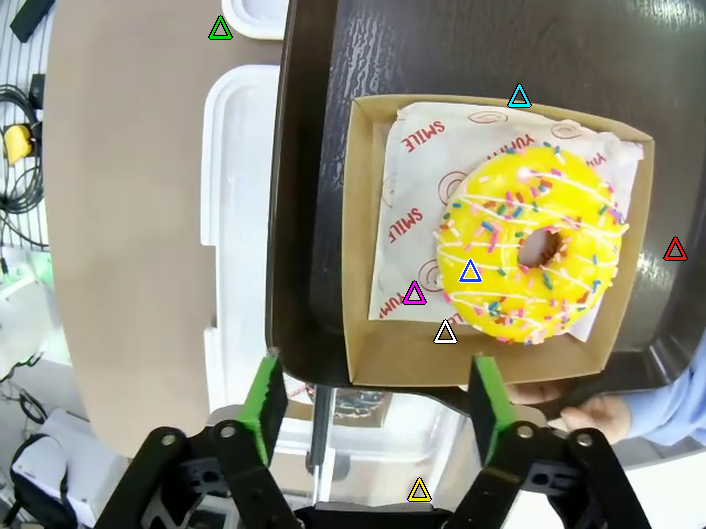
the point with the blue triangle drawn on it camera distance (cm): 17.9
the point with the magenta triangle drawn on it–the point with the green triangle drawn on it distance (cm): 33.0
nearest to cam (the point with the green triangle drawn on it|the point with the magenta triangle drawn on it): point with the magenta triangle drawn on it
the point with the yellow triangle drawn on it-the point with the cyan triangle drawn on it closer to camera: point with the cyan triangle drawn on it
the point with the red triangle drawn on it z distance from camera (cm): 22.0
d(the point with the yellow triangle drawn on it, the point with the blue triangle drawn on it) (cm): 52.1
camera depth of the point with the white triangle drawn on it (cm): 22.3
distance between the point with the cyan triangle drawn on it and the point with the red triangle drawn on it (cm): 16.5
